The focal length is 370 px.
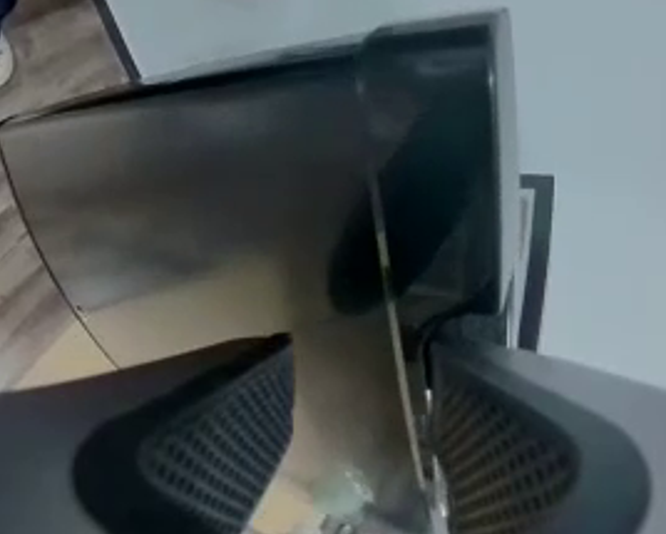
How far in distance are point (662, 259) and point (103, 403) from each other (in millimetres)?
1015

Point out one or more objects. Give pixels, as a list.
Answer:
- glossy door (202, 190)

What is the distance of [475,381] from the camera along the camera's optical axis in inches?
3.39

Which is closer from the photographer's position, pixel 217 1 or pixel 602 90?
pixel 602 90

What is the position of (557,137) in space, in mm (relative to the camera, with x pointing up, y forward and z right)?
(225, 610, 429)

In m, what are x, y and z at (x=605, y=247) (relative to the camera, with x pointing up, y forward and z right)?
(0.013, 0.754, 0.620)

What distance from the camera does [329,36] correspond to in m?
0.653

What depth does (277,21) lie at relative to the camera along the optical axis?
673mm

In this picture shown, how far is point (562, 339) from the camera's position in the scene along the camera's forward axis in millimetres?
1080

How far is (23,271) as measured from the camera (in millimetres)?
963

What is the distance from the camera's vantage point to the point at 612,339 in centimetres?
98.4

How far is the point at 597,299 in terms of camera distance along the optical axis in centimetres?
89.0

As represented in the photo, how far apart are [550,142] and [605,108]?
0.124 metres

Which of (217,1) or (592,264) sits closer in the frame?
(217,1)

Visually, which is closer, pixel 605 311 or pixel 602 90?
pixel 602 90

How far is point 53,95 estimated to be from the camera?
87.3 centimetres

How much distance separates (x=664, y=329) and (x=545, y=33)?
0.905 m

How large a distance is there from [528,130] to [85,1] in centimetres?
127.2
